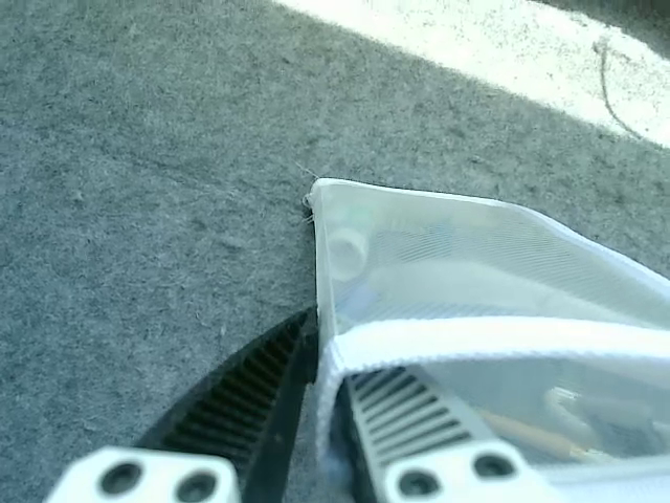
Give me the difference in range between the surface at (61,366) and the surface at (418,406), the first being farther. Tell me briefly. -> 17.6 centimetres, approximately.
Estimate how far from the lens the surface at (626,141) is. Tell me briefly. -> 30.8 centimetres, roughly.
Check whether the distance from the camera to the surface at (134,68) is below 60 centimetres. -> Yes
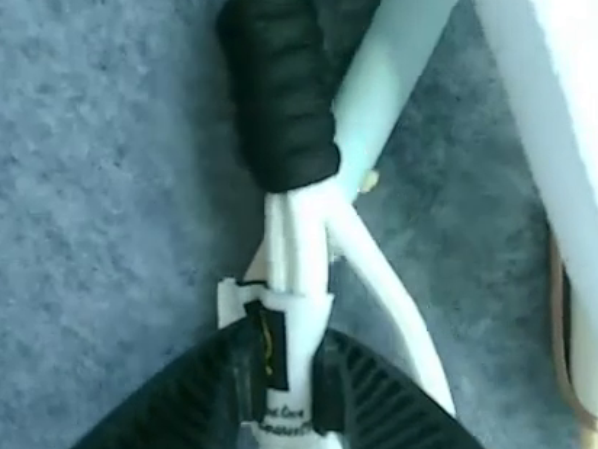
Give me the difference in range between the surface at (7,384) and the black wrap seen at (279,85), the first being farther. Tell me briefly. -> 3.9 centimetres, approximately.
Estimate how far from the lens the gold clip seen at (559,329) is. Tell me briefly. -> 12.6 centimetres, roughly.
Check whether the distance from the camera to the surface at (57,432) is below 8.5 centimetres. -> No
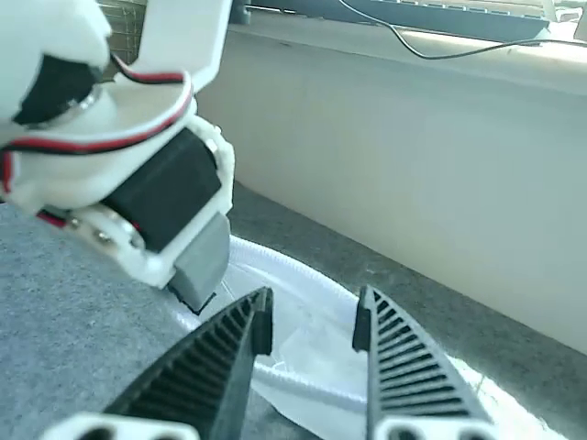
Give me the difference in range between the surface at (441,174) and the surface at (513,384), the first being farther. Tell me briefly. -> 9.3 centimetres, approximately.
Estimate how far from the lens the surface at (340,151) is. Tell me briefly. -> 55.0 centimetres, roughly.
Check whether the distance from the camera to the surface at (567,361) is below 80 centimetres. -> Yes
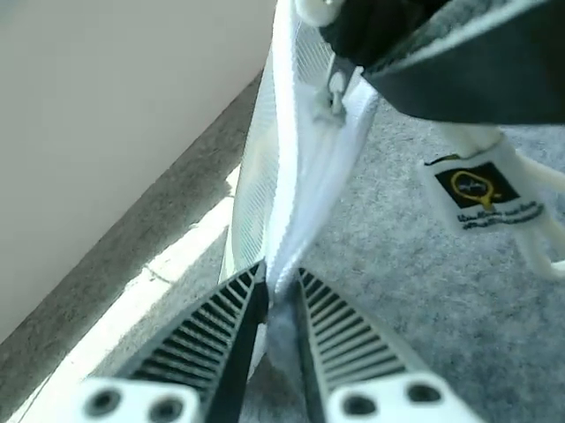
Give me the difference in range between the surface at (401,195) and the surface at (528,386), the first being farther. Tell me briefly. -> 9.9 centimetres, approximately.
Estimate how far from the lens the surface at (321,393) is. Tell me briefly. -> 7.7 centimetres, roughly.
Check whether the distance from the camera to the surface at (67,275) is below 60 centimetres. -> Yes
